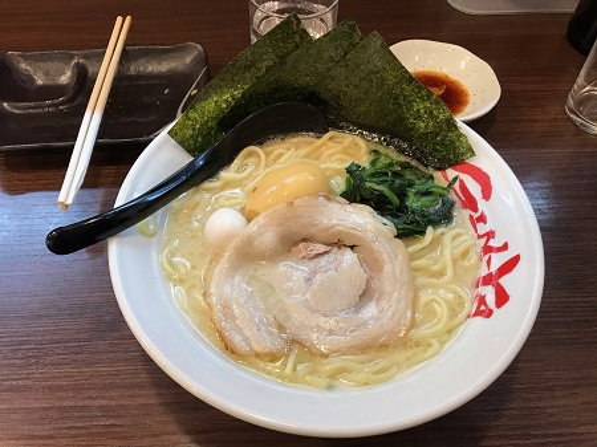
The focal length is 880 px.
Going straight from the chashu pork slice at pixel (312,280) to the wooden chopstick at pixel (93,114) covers 191 mm.
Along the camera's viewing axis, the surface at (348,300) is 457 mm out.
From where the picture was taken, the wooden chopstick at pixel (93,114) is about 553 mm away.
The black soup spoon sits 498 mm from the camera.
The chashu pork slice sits 462 mm from the camera.
